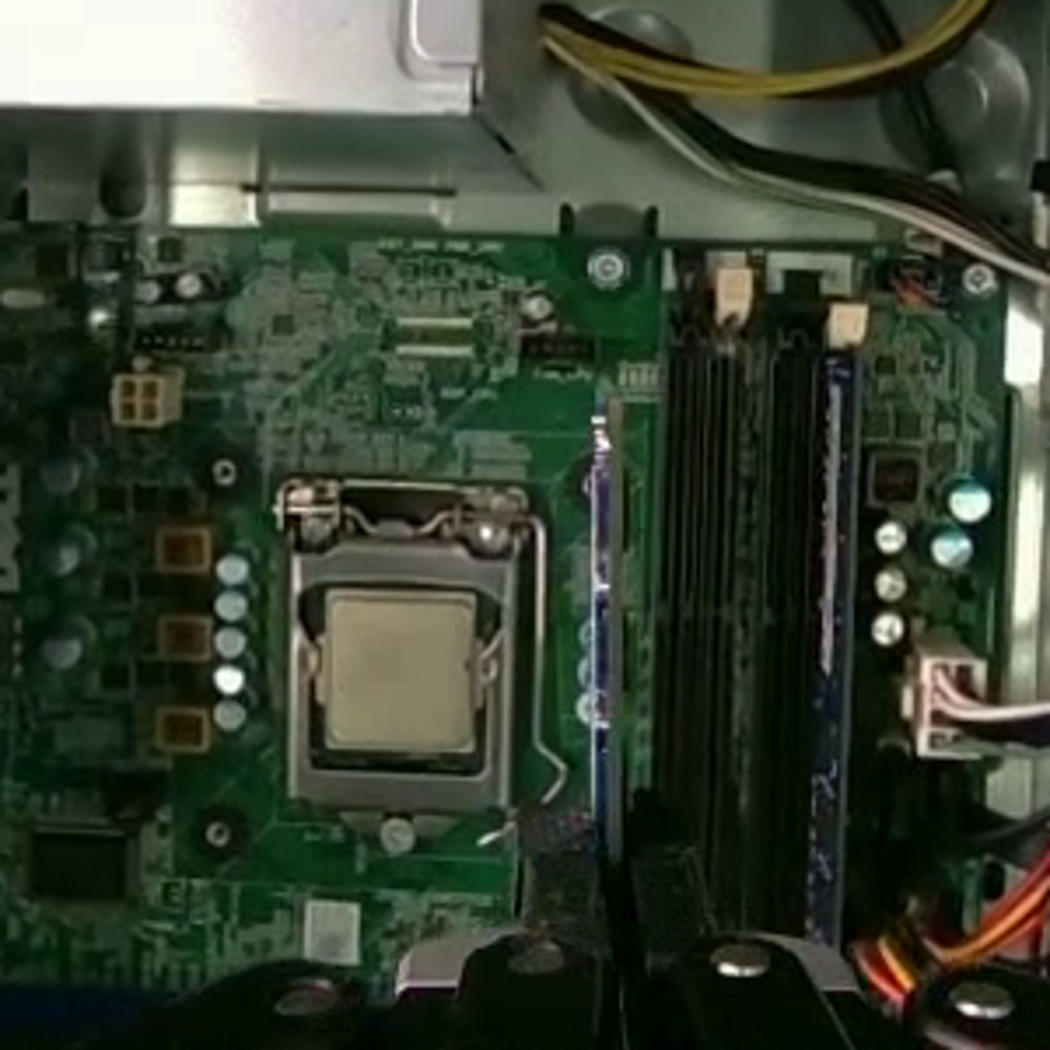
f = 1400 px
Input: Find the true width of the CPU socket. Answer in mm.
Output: Approx. 44 mm.
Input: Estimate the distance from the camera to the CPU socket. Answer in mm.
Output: Approx. 275 mm.
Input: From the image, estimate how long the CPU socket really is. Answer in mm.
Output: Approx. 66 mm.
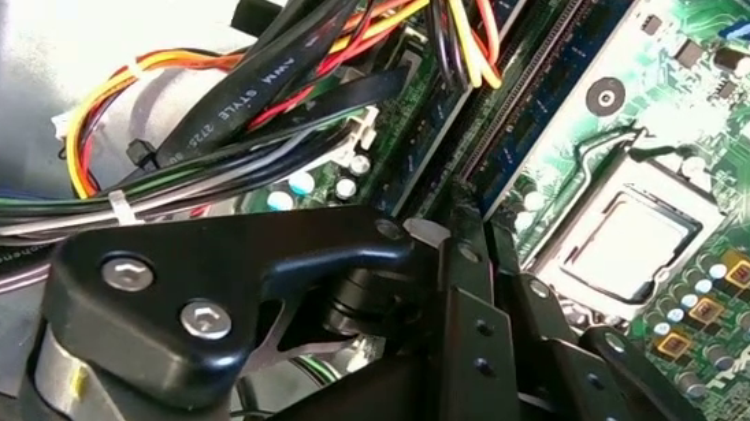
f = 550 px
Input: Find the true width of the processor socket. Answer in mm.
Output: Approx. 54 mm.
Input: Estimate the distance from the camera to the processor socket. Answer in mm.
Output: Approx. 180 mm.
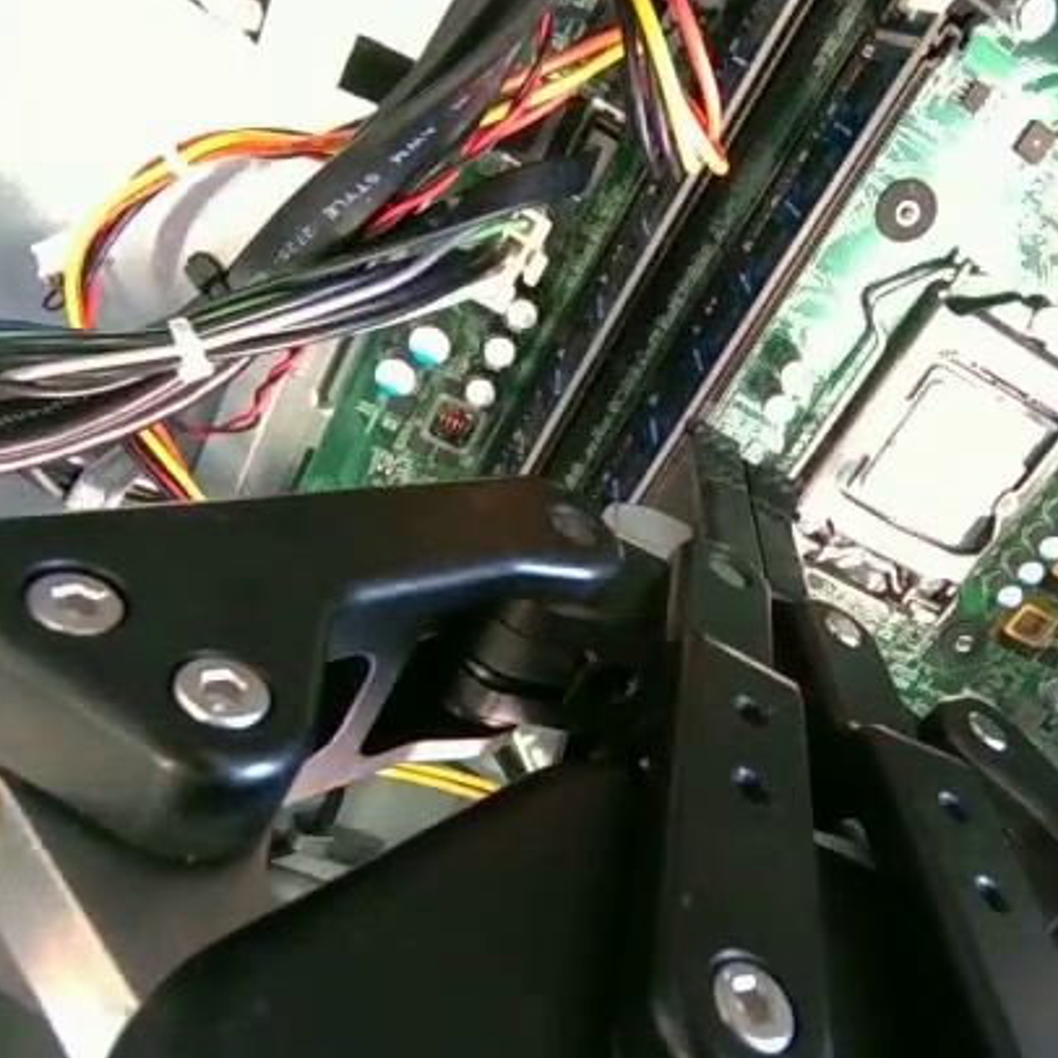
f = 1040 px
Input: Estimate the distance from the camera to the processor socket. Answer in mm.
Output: Approx. 216 mm.
